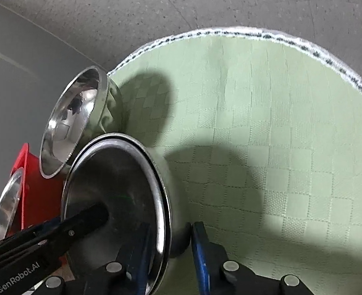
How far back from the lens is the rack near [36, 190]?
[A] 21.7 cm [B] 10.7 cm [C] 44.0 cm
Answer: [A]
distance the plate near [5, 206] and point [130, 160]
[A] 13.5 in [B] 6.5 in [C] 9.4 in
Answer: [A]
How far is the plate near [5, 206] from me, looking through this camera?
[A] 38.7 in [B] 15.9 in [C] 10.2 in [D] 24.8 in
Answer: [C]
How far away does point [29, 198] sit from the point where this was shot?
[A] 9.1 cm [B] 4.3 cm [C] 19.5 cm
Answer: [C]
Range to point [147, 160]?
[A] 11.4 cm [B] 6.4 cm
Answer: [A]
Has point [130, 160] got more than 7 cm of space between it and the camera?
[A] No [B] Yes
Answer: [B]
